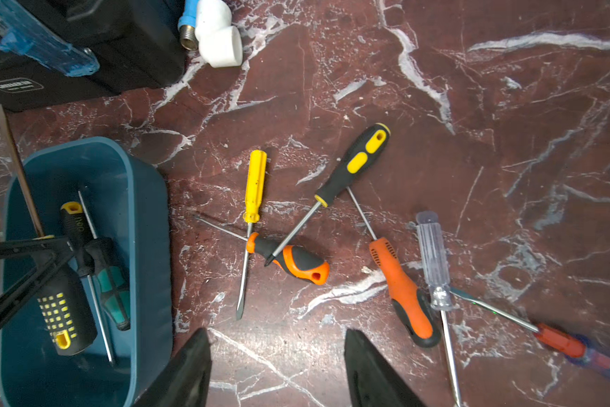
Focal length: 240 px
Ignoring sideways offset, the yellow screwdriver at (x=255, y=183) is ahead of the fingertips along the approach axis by 156 mm.
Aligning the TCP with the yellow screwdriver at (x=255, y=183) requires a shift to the left.
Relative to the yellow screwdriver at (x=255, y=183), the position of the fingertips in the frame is lower.
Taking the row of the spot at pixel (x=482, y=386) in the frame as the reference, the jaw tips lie above it.
